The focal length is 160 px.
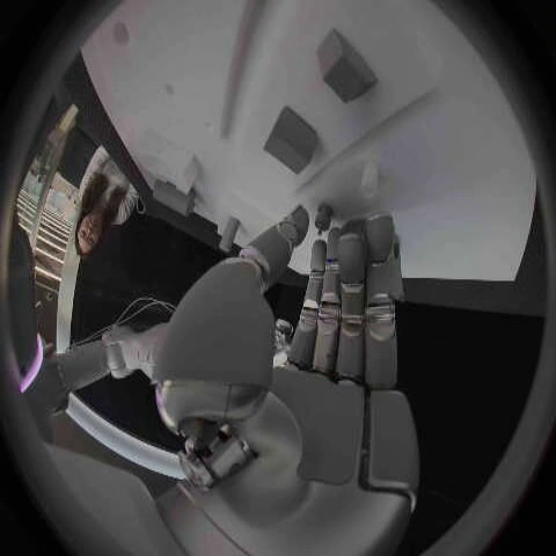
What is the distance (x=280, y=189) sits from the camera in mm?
126

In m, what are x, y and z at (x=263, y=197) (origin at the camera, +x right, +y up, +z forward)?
(-0.017, 0.065, 0.148)

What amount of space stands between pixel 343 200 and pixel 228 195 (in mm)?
120

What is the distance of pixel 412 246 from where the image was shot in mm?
118

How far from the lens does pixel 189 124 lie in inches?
3.33

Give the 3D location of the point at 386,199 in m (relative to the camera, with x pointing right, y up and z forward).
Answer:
(0.073, 0.044, 0.091)

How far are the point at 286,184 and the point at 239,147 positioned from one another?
4.4 cm

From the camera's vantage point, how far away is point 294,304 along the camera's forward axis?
122.2 centimetres

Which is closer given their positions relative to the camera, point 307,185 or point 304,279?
point 307,185

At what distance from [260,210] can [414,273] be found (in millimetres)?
196

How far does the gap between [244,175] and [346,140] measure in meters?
0.093

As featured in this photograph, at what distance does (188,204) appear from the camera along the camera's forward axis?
0.610 feet

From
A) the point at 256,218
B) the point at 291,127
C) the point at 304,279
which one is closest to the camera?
the point at 291,127

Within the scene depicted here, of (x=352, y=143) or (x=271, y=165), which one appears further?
(x=271, y=165)

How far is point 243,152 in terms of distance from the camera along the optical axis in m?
0.101

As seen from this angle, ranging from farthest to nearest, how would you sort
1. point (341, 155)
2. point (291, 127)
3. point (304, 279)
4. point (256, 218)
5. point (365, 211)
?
1. point (304, 279)
2. point (256, 218)
3. point (365, 211)
4. point (341, 155)
5. point (291, 127)

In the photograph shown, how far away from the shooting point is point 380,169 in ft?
0.244

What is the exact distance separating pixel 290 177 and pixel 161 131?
125 millimetres

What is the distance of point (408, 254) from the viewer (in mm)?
132

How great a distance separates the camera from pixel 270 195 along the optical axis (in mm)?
140

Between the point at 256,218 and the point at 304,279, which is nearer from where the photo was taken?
the point at 256,218

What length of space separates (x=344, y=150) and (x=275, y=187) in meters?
0.066

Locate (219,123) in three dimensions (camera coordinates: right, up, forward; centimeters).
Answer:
(-3.9, 7.9, 7.7)
